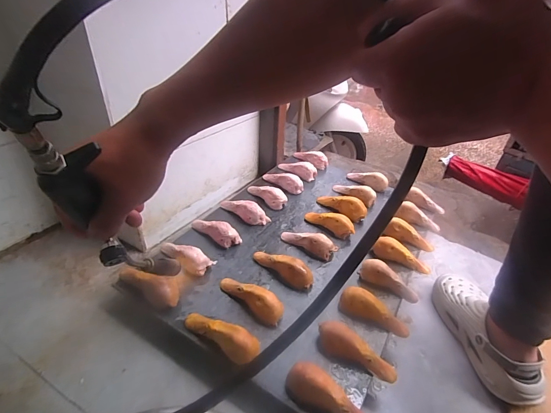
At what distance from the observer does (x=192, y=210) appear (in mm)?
896

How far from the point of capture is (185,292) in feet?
2.104

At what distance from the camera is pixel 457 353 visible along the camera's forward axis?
60.6 centimetres

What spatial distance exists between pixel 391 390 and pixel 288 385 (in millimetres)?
218

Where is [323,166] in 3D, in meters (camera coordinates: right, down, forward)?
(0.160, -0.132, 1.026)

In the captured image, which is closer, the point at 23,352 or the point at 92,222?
the point at 92,222

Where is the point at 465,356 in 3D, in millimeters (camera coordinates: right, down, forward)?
(385, 305, 603)

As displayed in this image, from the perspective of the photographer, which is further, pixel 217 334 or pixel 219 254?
pixel 219 254

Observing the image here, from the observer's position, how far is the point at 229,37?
254 mm

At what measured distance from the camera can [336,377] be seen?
514mm

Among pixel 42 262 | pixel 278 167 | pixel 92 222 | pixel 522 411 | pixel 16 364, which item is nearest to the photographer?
pixel 92 222

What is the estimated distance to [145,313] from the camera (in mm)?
676

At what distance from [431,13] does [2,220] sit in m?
0.966

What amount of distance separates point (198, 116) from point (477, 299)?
0.654m

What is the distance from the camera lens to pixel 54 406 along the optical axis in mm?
546

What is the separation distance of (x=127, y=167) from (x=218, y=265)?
0.437 m

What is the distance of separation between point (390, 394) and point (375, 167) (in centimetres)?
96.4

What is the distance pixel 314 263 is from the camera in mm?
707

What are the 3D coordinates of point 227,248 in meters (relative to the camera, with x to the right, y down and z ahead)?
(-0.105, 0.095, 0.729)

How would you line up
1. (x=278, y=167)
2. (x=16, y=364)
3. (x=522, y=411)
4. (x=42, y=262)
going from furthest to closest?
(x=278, y=167) > (x=42, y=262) > (x=16, y=364) > (x=522, y=411)

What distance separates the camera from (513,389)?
50.1cm

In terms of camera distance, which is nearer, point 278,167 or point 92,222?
point 92,222

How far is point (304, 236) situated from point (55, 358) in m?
0.516
